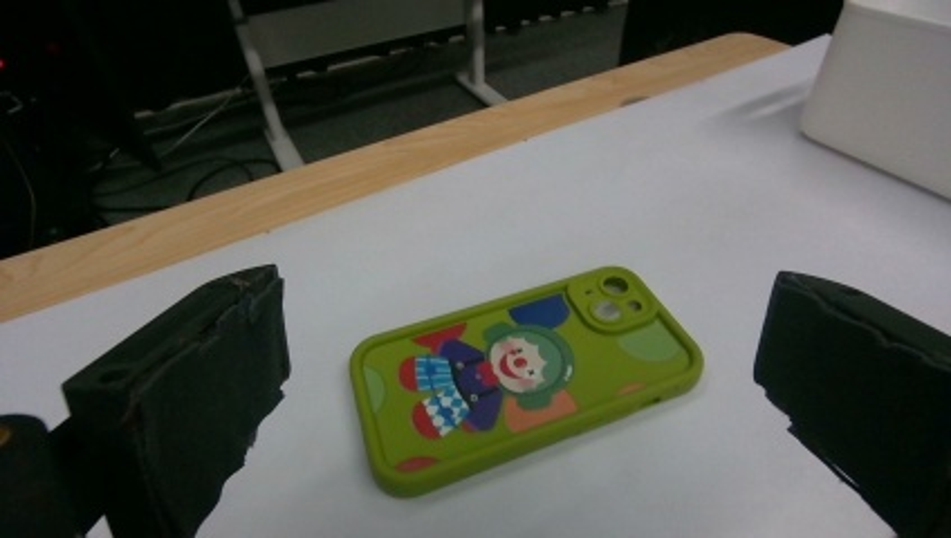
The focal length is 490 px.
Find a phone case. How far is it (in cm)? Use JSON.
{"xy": [487, 382], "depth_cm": 21.2}
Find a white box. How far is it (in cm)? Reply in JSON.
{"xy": [875, 115], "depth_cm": 32.0}
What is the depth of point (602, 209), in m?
0.314
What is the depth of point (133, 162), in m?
1.556
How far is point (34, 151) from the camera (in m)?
1.149
